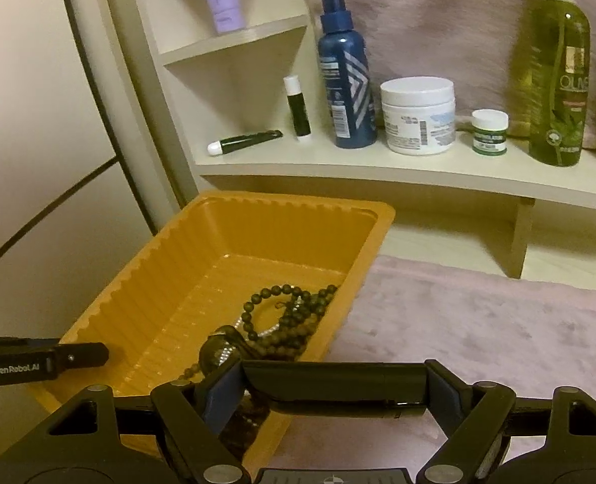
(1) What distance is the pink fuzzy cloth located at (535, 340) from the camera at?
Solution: 23.3 centimeters.
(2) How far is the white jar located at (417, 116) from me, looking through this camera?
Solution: 27.8 centimeters.
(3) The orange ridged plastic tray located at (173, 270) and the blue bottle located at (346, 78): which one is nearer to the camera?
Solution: The blue bottle.
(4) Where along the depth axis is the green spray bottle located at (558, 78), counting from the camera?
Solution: 20.9 centimeters.
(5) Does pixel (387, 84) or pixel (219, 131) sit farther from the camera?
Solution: Pixel (219, 131).
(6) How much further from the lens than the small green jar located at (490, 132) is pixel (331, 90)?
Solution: 4.5 centimeters.
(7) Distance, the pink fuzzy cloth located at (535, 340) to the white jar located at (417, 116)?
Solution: 19.7 centimeters.
